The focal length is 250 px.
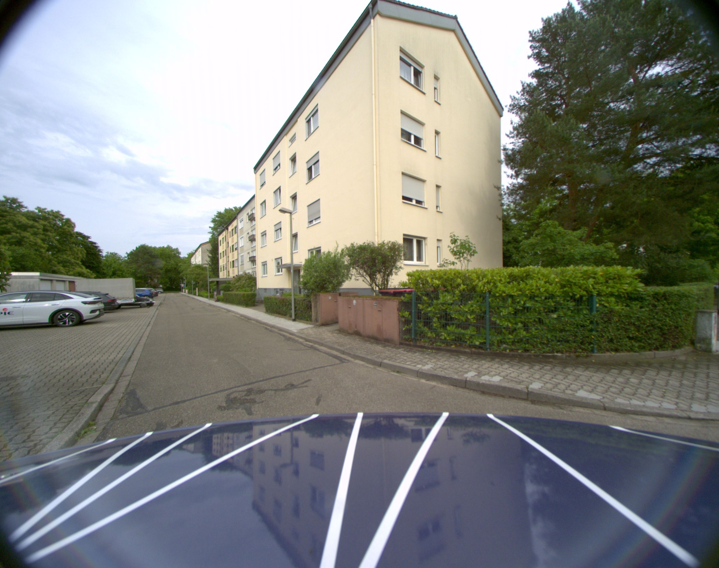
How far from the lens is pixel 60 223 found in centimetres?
3571

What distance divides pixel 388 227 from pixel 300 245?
7963mm

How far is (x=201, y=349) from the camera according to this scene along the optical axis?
6734 mm

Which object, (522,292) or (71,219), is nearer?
(522,292)

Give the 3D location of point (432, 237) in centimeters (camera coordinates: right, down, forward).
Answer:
(357, -245, 1251)

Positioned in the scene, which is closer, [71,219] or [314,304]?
[314,304]

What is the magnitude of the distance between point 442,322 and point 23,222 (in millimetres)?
51432

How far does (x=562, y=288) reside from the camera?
4509mm

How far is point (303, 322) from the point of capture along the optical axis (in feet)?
31.9

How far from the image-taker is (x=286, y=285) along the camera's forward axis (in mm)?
18953

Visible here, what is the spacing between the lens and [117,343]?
26.2 ft

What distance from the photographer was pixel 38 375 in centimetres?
521

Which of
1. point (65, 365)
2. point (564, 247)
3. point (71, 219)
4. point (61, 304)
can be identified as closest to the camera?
point (65, 365)

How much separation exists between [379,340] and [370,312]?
710mm

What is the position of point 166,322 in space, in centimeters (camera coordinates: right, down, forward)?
(-966, 175, 1254)

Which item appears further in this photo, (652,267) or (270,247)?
(270,247)

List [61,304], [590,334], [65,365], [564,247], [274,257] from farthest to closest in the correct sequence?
[274,257], [61,304], [564,247], [65,365], [590,334]

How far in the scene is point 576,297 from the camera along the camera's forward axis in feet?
14.4

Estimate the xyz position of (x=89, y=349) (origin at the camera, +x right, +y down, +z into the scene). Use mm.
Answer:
(-7915, 1813, 7366)

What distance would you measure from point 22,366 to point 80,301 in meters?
7.02

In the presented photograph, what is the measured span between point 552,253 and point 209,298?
33841 mm

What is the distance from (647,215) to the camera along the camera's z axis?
1150 cm

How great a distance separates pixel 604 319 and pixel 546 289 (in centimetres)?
100
